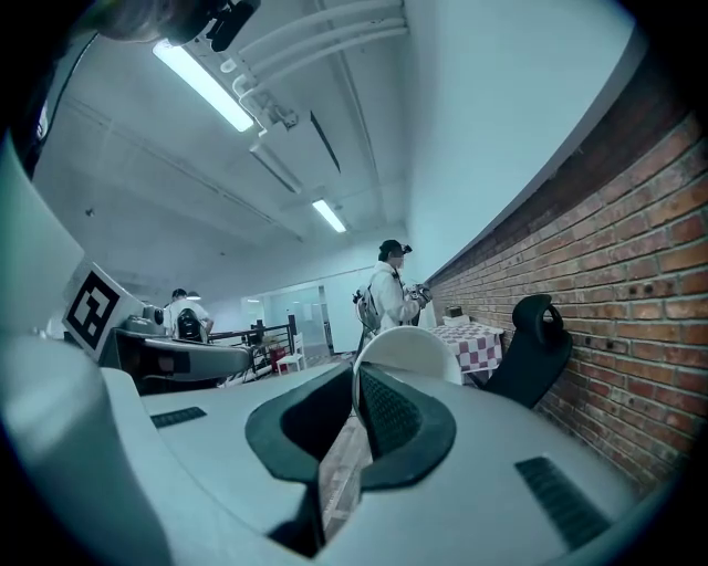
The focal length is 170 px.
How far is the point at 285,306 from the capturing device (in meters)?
4.864

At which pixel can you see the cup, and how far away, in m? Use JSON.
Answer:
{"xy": [412, 346], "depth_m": 0.116}

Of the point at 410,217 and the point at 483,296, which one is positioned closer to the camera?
the point at 483,296

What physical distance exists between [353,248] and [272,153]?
3096 mm

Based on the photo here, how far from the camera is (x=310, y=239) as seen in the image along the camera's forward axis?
4670 millimetres

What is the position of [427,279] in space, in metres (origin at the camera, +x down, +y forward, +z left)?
(-0.026, 2.905, -1.295)

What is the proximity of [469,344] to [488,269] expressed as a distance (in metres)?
0.585

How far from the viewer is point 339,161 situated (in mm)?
2172

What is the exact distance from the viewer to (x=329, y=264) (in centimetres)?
445.1

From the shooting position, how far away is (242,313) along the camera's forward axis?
467.1cm

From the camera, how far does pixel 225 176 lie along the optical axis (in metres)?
1.952

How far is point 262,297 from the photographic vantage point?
5.073 meters

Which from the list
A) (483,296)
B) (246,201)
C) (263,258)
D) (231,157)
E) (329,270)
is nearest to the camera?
(483,296)

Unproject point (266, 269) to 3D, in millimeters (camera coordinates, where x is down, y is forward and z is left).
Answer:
(-355, 4827, 2810)

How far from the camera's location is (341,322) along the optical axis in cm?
419.7

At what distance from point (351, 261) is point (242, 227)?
2829 mm

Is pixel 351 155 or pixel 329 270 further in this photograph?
pixel 329 270

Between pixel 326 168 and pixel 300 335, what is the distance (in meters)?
2.760
